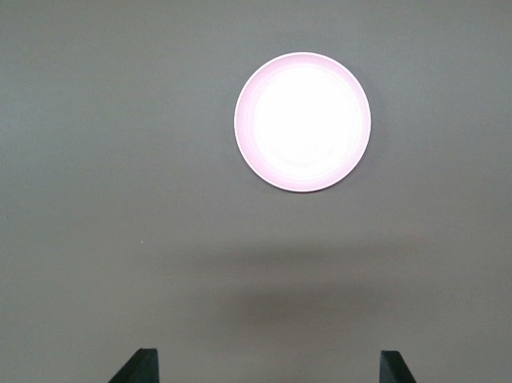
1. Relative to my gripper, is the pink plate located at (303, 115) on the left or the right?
right
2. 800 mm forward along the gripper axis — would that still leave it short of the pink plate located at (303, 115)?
no
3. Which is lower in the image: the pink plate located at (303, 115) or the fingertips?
the fingertips
